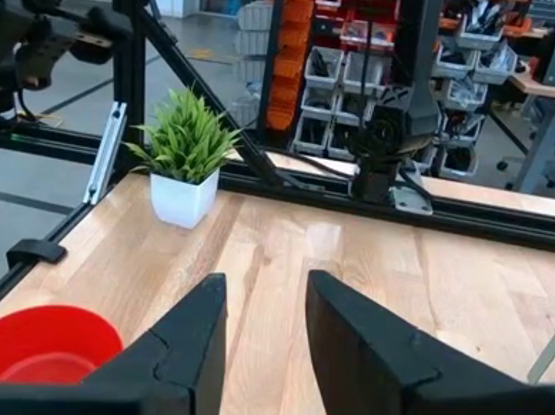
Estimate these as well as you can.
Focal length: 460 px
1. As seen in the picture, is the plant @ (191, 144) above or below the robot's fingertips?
Above.
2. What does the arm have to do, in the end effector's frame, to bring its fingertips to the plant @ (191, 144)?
4.1 cm left, then 5.8 cm down, then 41.4 cm forward.
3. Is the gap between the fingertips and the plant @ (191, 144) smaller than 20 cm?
No.
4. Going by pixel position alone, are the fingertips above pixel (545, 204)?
No.
